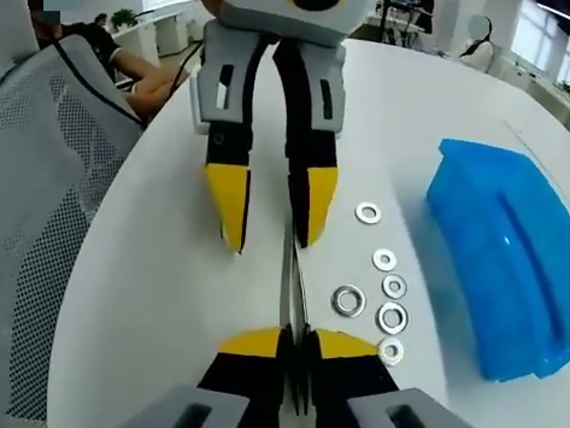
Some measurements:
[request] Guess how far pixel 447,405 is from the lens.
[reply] 8.7 cm
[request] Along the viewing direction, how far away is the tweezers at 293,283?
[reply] 14.1 cm
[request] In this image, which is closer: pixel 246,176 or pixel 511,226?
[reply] pixel 246,176
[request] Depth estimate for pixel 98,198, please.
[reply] 20.5 cm
